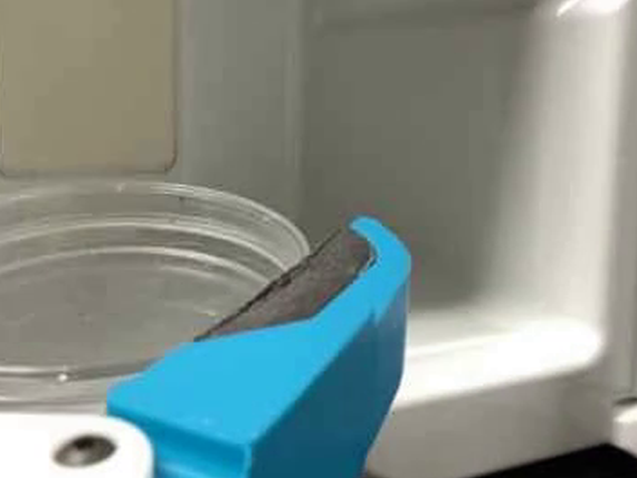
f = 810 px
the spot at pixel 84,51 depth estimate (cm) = 43
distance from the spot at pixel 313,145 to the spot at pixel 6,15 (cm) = 18
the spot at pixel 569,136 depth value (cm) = 30
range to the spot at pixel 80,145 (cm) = 44
